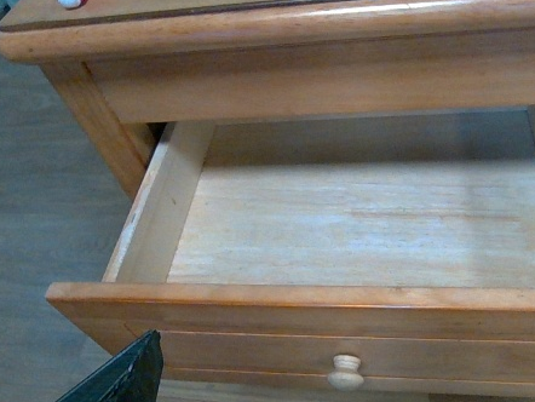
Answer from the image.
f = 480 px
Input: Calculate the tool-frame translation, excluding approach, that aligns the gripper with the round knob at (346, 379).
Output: Move the gripper 0.6 in right and 6.6 in down.
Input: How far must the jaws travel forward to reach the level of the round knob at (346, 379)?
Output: Still 5.8 in.
